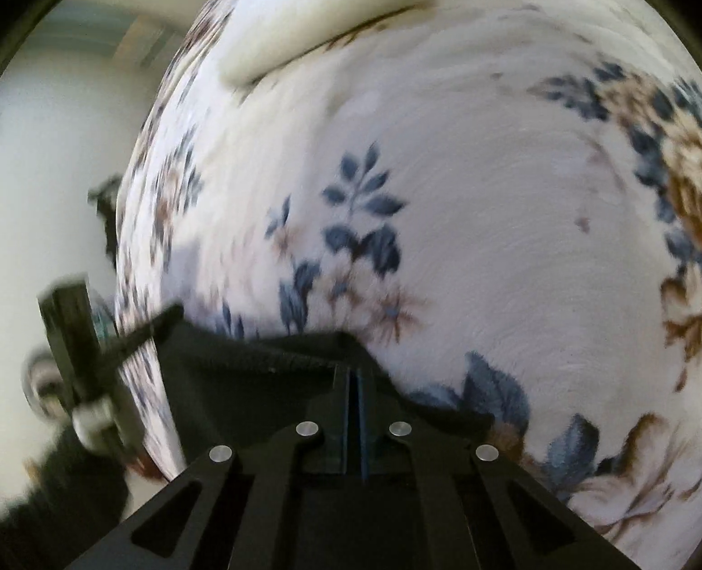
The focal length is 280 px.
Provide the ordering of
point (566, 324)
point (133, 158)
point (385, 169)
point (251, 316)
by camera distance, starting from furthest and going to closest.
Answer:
point (133, 158) → point (251, 316) → point (385, 169) → point (566, 324)

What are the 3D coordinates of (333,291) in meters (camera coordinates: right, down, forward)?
(-0.011, 0.004, 0.178)

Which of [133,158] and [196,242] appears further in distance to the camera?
[133,158]

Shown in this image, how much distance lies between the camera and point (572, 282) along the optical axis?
0.11 meters

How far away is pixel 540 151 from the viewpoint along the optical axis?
110mm

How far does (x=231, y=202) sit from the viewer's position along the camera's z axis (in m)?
0.23

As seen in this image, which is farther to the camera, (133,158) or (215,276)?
(133,158)

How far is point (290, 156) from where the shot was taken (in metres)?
0.20

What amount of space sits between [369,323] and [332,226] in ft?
0.22

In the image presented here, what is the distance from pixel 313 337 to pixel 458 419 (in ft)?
0.34

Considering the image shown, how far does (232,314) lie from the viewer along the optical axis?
0.23 m

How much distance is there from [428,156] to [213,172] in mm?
227

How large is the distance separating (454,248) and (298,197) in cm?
11.5

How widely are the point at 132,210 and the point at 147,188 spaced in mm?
125

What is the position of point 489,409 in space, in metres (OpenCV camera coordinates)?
(0.077, 0.068, 0.129)

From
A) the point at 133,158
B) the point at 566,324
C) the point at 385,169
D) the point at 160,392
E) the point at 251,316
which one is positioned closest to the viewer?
the point at 566,324

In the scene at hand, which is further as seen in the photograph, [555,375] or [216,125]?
[216,125]

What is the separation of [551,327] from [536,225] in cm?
5.2

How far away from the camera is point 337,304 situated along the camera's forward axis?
0.580 feet

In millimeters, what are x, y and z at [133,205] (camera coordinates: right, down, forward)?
(-476, -180, 452)

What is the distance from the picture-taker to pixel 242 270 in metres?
0.23

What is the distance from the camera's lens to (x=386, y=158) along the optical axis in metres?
0.16

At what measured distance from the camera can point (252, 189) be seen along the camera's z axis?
219 millimetres
